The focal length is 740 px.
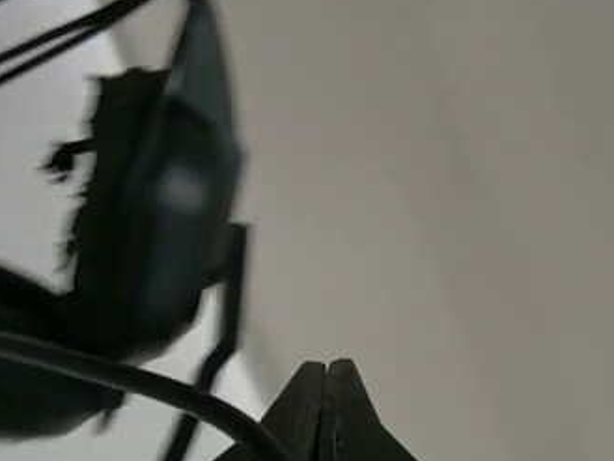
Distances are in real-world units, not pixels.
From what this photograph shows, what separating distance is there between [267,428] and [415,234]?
1.622 ft

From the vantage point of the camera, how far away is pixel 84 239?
22.4 centimetres

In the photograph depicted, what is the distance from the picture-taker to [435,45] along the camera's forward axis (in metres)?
0.53

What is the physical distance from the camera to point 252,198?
2.194 feet

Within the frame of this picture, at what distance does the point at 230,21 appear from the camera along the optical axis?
628 mm

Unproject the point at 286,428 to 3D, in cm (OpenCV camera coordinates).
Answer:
(-0.3, 2.8, 10.3)

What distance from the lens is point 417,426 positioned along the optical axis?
640 millimetres

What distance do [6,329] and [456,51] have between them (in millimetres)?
392

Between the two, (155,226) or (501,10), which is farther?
(501,10)

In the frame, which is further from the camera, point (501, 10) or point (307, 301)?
point (307, 301)

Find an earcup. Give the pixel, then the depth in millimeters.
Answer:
(155, 211), 219 millimeters

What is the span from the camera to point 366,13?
1.832ft

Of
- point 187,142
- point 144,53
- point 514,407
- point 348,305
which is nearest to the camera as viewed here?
point 187,142

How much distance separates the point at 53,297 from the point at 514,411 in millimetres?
441

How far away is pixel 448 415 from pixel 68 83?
16.94 inches

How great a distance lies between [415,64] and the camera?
0.55 metres

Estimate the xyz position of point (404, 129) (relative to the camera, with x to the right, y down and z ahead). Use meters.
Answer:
(0.075, -0.076, 0.567)

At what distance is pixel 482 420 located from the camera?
1.970 feet
